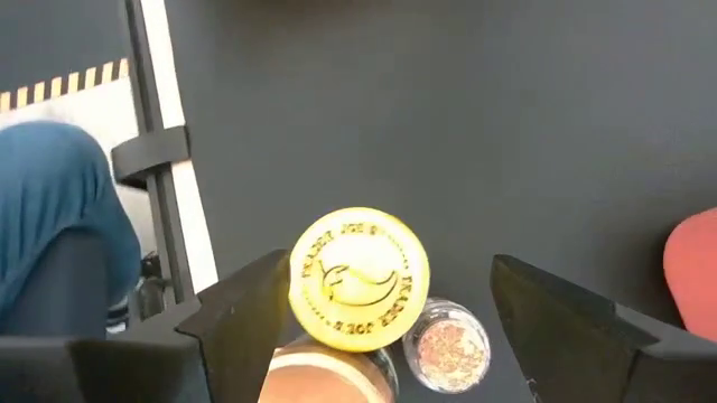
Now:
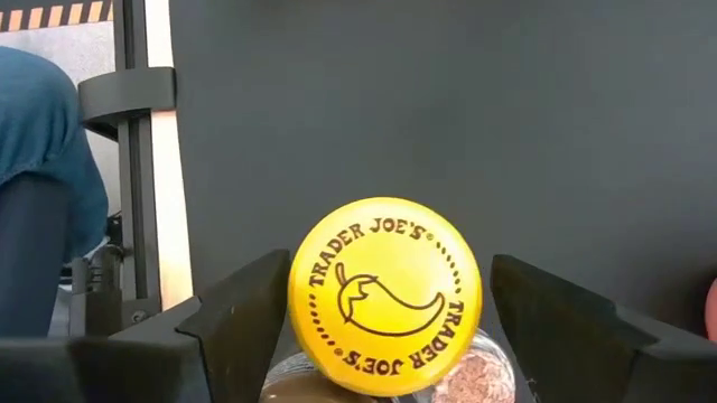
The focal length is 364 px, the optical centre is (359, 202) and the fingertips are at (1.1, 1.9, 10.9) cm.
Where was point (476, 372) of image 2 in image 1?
[453, 338]
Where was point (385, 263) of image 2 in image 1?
[353, 255]
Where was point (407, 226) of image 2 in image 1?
[365, 227]
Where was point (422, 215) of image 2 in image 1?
[377, 217]
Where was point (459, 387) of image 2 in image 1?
[441, 352]
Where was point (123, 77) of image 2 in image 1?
[146, 139]
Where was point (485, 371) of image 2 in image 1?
[461, 336]
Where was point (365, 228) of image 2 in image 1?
[335, 233]
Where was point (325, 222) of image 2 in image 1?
[308, 232]
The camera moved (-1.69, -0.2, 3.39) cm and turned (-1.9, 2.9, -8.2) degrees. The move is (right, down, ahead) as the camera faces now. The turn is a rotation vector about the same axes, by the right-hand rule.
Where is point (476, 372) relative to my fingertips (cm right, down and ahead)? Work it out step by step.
Same point in image 1: (453, 338)
Lens distortion: small
Without the rotation = (453, 338) rotated by (1.9, -2.9, 8.2) degrees = (414, 334)
Parallax in x = 414 − 476 = -62 px
Pixels from centre = 414 − 359 = 55 px
Depth = (focal length × move right − pixels from centre × move ahead) ÷ parallax = (364 × (-1.69) − 55 × 3.39) ÷ (-62) = (-615.16 − 186.45) ÷ (-62) = -801.61 ÷ (-62) = 12.9 cm
Right of the camera = (x − centre x) × depth ÷ focal length = (476 − 359) × 12.9 ÷ 364 = 4.1 cm
Down from the camera = (y − centre y) × depth ÷ focal length = (372 − 202) × 12.9 ÷ 364 = 6.0 cm
From the fingertips = (right, down, depth) − fingertips = (4.1, 6.0, 12.9) − (1.1, 1.9, 10.9) = (3.0, 4.1, 2.0) cm
Between the fingers? no
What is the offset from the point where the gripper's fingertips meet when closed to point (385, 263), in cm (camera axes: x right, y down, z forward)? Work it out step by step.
Same point in image 1: (353, 255)
Lens distortion: small
Without the rotation = (353, 255) rotated by (1.9, -2.9, 8.2) degrees = (328, 240)
Parallax in x = 328 − 385 = -57 px
Pixels from centre = 328 − 359 = -31 px
Depth = (focal length × move right − pixels from centre × move ahead) ÷ parallax = (364 × (-1.69) − (-31) × 3.39) ÷ (-57) = (-615.16 − (-105.09)) ÷ (-57) = -510.07 ÷ (-57) = 8.9 cm
Right of the camera = (x − centre x) × depth ÷ focal length = (385 − 359) × 8.9 ÷ 364 = 0.6 cm
Down from the camera = (y − centre y) × depth ÷ focal length = (263 − 202) × 8.9 ÷ 364 = 1.5 cm
From the fingertips = (right, down, depth) − fingertips = (0.6, 1.5, 8.9) − (1.1, 1.9, 10.9) = (-0.5, -0.4, -2.0) cm
Between the fingers? maybe
